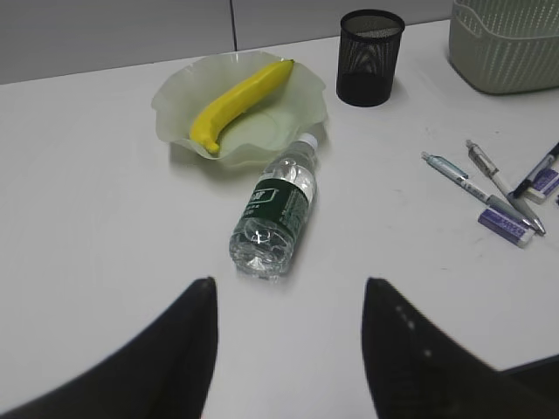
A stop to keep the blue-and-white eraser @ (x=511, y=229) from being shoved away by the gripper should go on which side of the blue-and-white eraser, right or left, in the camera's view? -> right
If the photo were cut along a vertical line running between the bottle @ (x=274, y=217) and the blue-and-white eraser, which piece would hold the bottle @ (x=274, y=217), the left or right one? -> left
